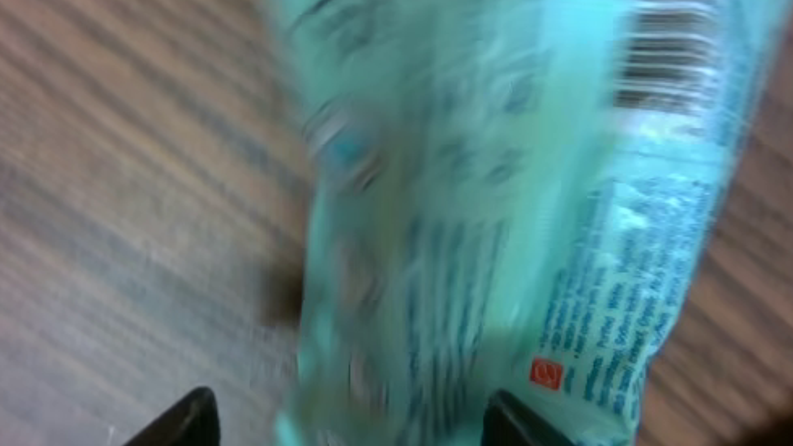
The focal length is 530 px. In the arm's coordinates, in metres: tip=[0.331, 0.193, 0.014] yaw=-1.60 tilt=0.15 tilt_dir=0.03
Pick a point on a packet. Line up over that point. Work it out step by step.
Packet: pixel (527, 72)
Spot straight below the gripper: (347, 408)
Gap right in the picture ≈ 0.029 m
Gap up in the picture ≈ 0.060 m
Picture right, in the arm's axes = (cos(yaw), sin(yaw)) = (cos(-1.60), sin(-1.60)) = (-0.029, -1.000)
Picture up, in the arm's axes = (-sin(yaw), cos(yaw)) = (1.000, -0.029)
Move = gap right × picture right + gap up × picture up = 0.029 × (-0.029, -1.000) + 0.060 × (1.000, -0.029) = (0.059, -0.031) m
Target = tip + move = (0.331, 0.193) + (0.059, -0.031) = (0.390, 0.162) m
Distance to move = √(0.059² + (-0.031)²) = 0.067 m
Already lined up (within 0.02 m)? 0.067 ≥ 0.02, so no
